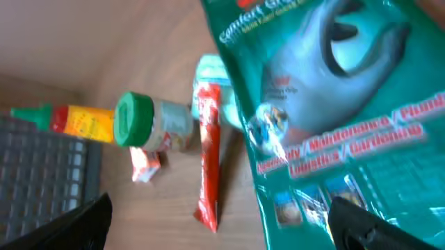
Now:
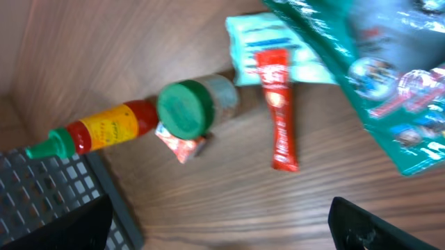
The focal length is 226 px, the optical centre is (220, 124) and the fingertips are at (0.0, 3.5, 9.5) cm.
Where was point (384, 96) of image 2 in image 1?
[272, 151]
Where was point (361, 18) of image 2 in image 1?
[278, 65]
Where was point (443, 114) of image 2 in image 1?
[325, 191]
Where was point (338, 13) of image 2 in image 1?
[262, 57]
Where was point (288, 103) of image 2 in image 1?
[213, 142]
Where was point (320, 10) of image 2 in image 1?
[247, 52]
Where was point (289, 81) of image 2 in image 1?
[221, 121]
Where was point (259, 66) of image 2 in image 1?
[200, 97]
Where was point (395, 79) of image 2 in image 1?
[286, 133]
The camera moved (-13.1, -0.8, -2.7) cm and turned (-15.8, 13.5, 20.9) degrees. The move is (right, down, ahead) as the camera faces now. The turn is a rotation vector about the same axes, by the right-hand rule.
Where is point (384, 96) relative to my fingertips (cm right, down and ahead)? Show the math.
Same point in image 1: (272, 151)
Lens distortion: small
Corrected for the turn = (272, 151) rotated by (15.8, -13.5, -20.9) degrees = (214, 79)
Shift in x = 214 - 384 = -170 px
Pixels from centre = 214 - 220 = -6 px
Depth = (focal length * move right - pixels from centre * move ahead) / shift = (226 * (-13.1) - (-6) * (-2.7)) / (-170) = (-2960.6 - 16.2) / (-170) = -2976.8 / (-170) = 17.5 cm
Right of the camera = (x - centre x) * depth / focal length = (384 - 220) * 17.5 / 226 = 12.7 cm
Down from the camera = (y - centre y) * depth / focal length = (96 - 124) * 17.5 / 226 = -2.2 cm
Offset = (right, down, depth) - fingertips = (12.7, -2.2, 17.5) - (0.0, 3.5, 9.5) = (12.7, -5.7, 8.0) cm
Would the fingertips close on that exact spot? no
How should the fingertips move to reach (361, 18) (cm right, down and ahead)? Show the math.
Same point in image 1: (278, 65)
Lens distortion: small
Corrected for the turn = (278, 65) rotated by (15.8, -13.5, -20.9) degrees = (189, -15)
Shift in x = 189 - 361 = -172 px
Pixels from centre = 189 - 220 = -31 px
Depth = (focal length * move right - pixels from centre * move ahead) / shift = (226 * (-13.1) - (-31) * (-2.7)) / (-172) = (-2960.6 - 83.7) / (-172) = -3044.3 / (-172) = 17.7 cm
Right of the camera: about 11.2 cm
Down from the camera: about -8.4 cm
Offset = (right, down, depth) - fingertips = (11.2, -8.4, 17.7) - (0.0, 3.5, 9.5) = (11.2, -11.9, 8.2) cm
Would the fingertips close on that exact spot? no
